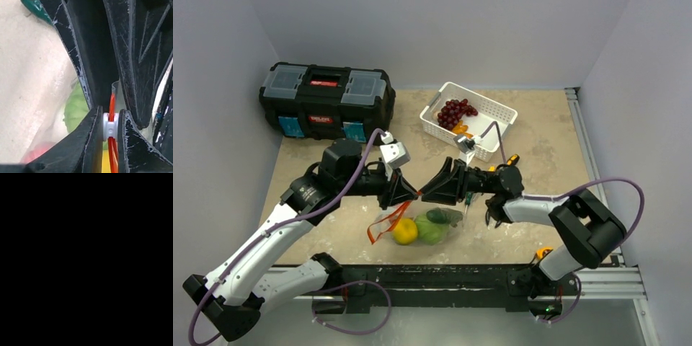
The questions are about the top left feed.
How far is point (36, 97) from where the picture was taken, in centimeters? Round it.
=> 41 cm.
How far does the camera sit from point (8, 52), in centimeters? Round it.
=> 43 cm.
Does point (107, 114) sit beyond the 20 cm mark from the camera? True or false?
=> False.
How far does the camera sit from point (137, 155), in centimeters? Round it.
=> 8 cm.
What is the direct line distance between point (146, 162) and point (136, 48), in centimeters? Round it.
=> 9 cm.
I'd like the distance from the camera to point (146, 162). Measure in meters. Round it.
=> 0.08 m.
